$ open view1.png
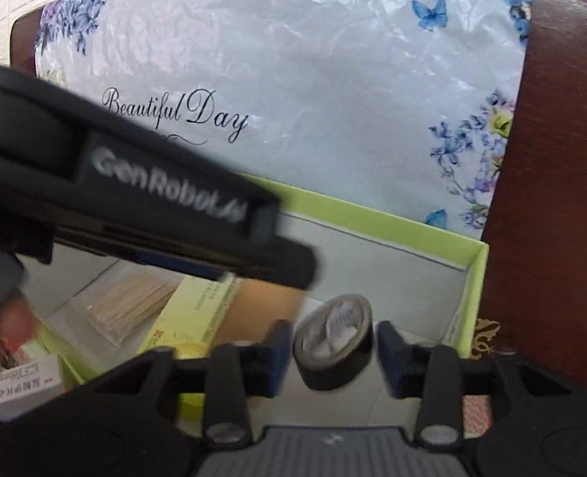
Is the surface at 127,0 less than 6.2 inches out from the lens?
No
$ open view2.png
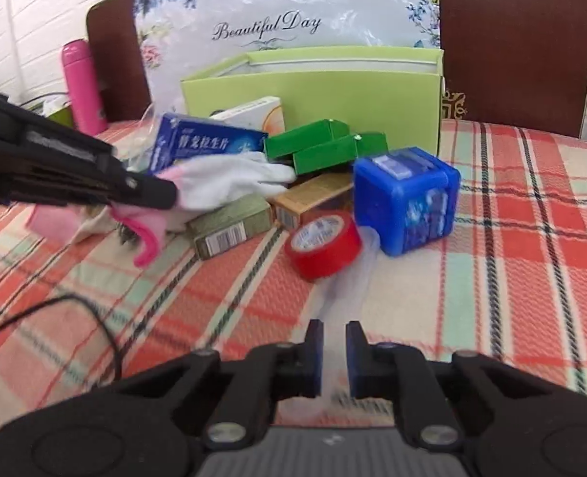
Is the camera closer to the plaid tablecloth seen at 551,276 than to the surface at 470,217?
Yes
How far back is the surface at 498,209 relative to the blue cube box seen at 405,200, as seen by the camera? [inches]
2.0
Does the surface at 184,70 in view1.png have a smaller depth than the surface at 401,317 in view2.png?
No
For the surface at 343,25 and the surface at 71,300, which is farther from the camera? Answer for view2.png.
surface at 343,25
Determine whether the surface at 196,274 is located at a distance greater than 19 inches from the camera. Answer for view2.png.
No
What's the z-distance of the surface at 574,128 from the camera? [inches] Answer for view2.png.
14.3
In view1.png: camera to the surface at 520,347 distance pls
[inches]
8.1
